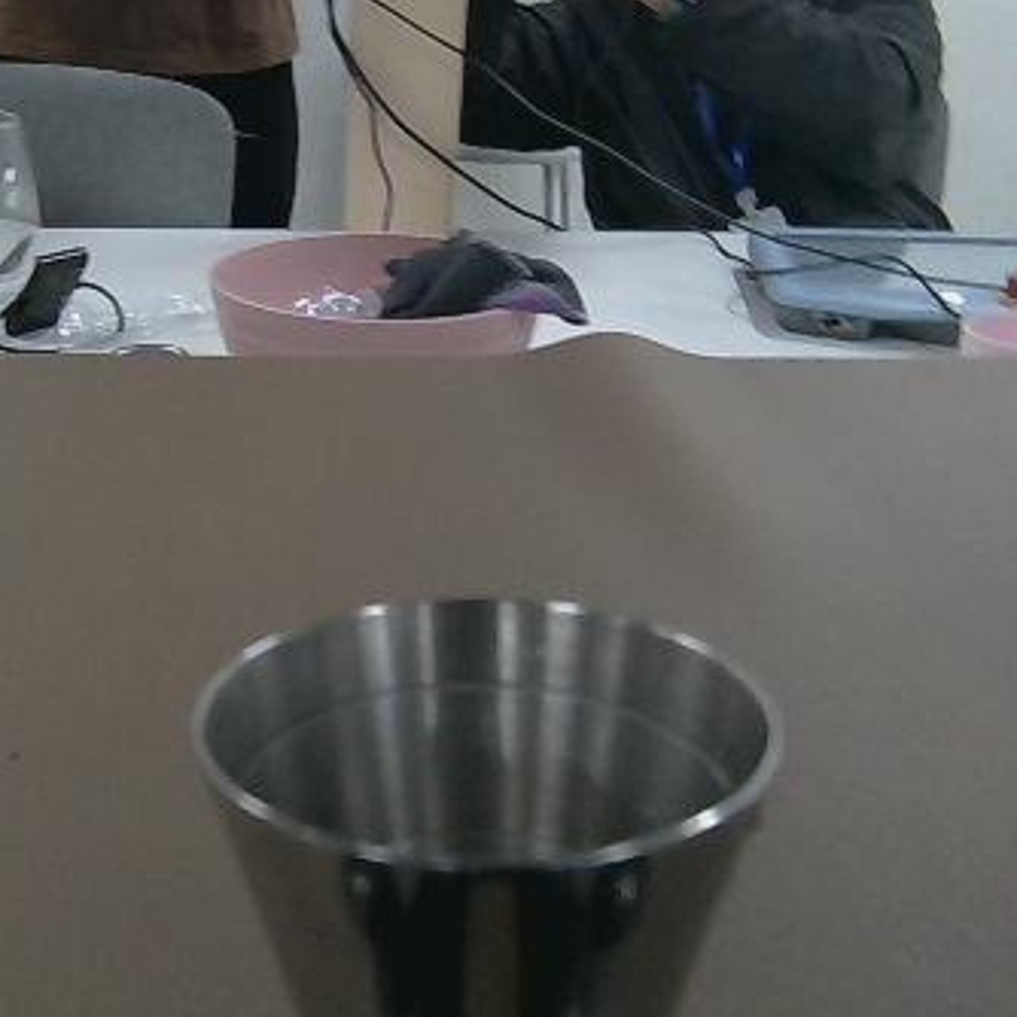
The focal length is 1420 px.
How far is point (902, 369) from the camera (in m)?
0.652
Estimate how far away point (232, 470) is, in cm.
52.8
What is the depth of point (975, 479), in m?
0.532
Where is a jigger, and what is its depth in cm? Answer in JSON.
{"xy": [482, 799], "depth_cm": 13.9}
